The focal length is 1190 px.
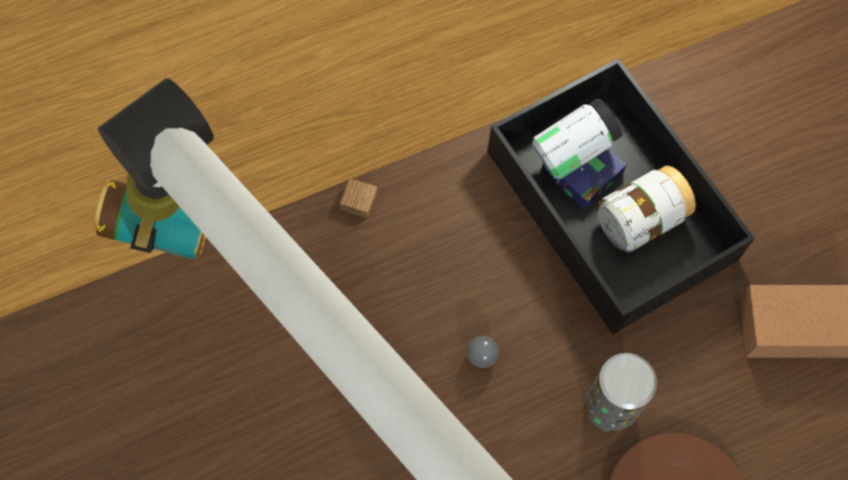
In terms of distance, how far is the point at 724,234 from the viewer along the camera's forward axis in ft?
5.054

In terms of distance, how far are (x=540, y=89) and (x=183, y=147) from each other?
1453mm

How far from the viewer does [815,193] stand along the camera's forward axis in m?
1.592

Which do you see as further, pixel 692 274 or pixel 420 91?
pixel 420 91

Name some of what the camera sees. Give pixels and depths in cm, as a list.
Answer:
- ball (482, 351): 145.7 cm
- can (620, 392): 135.5 cm

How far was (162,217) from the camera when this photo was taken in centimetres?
127.6

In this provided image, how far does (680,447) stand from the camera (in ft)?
4.740

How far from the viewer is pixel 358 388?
37.77 inches

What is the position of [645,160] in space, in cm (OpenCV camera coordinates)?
(29.8, -10.7, 160.1)

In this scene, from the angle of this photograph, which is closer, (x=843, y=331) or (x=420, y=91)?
(x=843, y=331)

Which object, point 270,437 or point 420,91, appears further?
point 420,91

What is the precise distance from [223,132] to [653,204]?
1144mm

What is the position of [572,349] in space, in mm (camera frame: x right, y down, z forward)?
(187, 138, 1501)

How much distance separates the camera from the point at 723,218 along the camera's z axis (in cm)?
152.1

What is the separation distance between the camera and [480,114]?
7.934 feet

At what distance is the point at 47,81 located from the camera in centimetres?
242.4

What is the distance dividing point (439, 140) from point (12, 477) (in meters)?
1.203

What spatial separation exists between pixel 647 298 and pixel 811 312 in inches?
8.28
